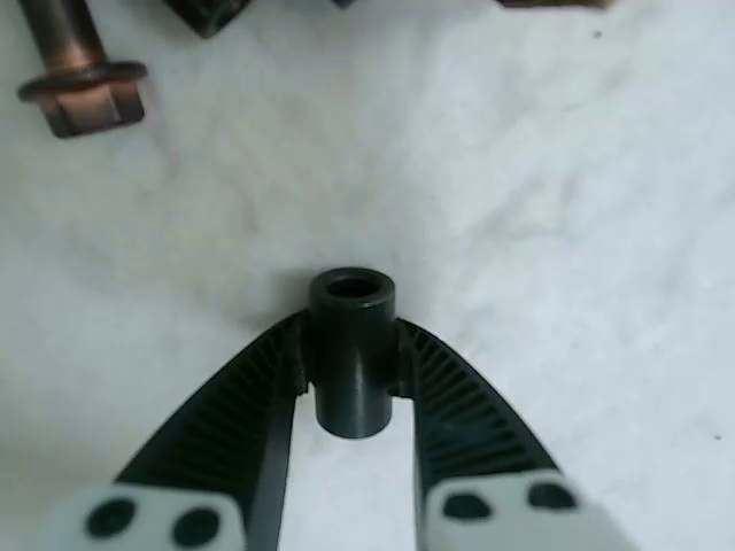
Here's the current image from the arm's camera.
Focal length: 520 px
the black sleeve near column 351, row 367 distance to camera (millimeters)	122
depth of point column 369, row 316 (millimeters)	117
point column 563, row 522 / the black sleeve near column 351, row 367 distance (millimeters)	61
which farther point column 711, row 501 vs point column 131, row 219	point column 711, row 501
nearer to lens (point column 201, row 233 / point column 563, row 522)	point column 563, row 522
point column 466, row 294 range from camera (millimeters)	133
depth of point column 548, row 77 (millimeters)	112
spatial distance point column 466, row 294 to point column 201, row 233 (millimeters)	68
